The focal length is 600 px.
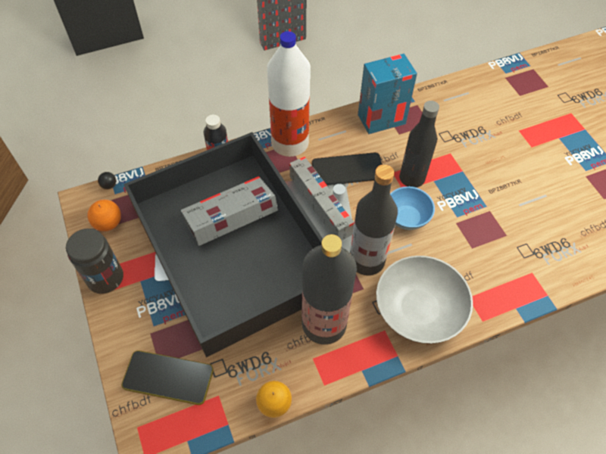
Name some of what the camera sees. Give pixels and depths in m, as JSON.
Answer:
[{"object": "phone", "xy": [348, 168], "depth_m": 1.356}, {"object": "ball", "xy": [107, 180], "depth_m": 1.301}, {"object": "bowl", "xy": [413, 207], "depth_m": 1.305}]

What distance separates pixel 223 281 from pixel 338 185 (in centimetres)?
32.6

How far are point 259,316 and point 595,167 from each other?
2.806 ft

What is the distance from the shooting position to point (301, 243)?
1257 millimetres

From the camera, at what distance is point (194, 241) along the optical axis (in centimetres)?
125.8

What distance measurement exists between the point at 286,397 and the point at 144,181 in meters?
0.55

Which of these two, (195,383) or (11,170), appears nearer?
(195,383)

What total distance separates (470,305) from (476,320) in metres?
0.05

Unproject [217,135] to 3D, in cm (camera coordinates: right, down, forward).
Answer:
(-18.5, -19.9, 129.7)

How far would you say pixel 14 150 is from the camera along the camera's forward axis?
2.27m

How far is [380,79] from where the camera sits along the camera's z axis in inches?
50.67

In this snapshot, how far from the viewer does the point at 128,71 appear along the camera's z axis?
98.10 inches

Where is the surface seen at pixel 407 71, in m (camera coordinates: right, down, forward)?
(0.229, -0.340, 1.300)

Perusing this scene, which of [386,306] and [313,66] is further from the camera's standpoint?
[313,66]

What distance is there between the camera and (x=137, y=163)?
223.7 cm

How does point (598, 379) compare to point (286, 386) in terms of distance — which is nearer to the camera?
point (286, 386)

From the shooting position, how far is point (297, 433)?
1.72m

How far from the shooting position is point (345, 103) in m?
2.40
